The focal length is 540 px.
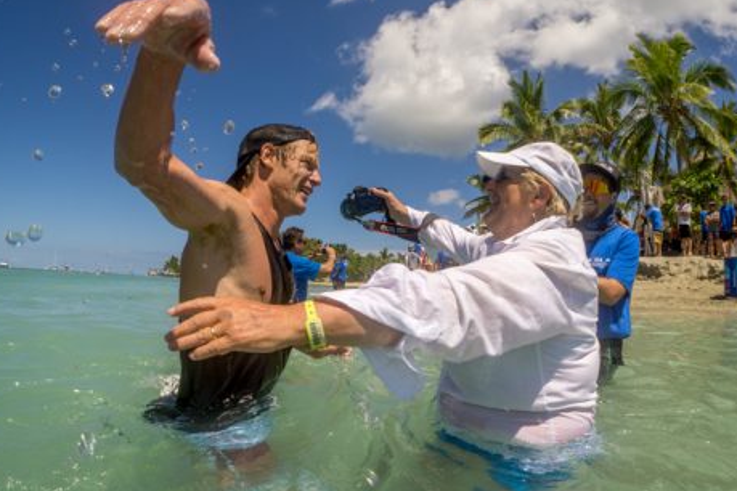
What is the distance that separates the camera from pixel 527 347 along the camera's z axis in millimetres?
2034

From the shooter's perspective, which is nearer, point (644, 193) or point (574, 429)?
point (574, 429)

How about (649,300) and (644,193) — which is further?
(644,193)

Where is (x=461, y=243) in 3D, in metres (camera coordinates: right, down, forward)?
(0.57, -0.01, 3.36)

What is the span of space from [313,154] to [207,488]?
1.59 meters

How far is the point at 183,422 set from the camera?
8.11 ft

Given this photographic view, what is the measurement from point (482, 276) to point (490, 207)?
1.03 metres

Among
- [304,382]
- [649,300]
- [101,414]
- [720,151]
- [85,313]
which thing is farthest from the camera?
[720,151]

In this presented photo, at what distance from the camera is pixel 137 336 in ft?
26.8

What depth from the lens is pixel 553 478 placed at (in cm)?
213

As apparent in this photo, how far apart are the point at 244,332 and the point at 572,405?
4.67 ft

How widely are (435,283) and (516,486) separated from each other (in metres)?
1.06

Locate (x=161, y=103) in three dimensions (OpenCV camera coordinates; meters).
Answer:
(-0.63, -0.43, 1.65)

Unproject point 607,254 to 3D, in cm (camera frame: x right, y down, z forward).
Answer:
(183, 7, 422)

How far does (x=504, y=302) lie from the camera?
1.58m

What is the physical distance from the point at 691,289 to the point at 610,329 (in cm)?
1349

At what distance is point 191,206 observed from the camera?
202 cm

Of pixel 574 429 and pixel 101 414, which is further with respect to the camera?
pixel 101 414

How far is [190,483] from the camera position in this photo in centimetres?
215

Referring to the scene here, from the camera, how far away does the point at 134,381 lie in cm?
478

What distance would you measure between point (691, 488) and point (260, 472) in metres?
1.94

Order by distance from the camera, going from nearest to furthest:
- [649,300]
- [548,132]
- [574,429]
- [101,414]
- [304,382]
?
1. [574,429]
2. [101,414]
3. [304,382]
4. [649,300]
5. [548,132]

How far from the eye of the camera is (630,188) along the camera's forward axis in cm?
2992
